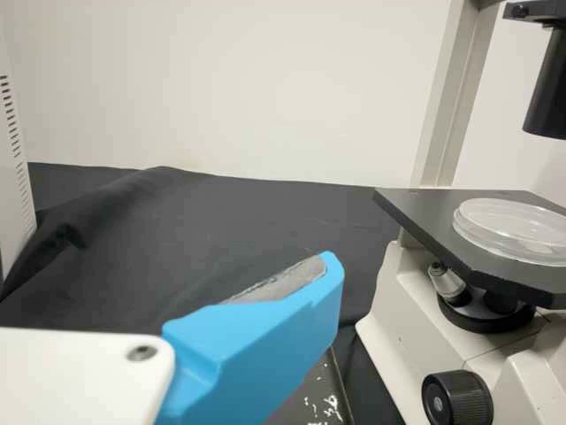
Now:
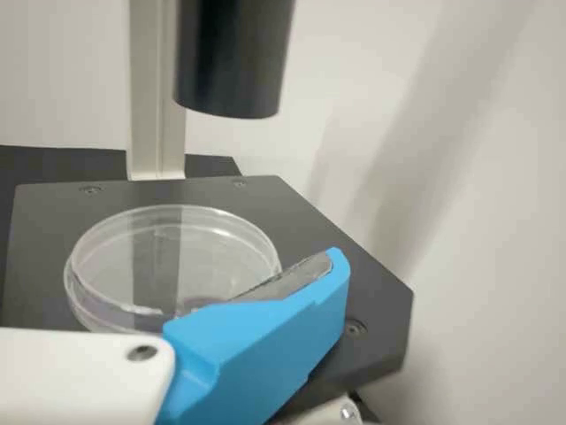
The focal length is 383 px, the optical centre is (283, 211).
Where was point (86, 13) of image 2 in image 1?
[334, 88]
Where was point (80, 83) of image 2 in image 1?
[320, 139]
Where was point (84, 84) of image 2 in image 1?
[323, 139]
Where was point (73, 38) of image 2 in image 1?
[323, 106]
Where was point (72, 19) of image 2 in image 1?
[324, 93]
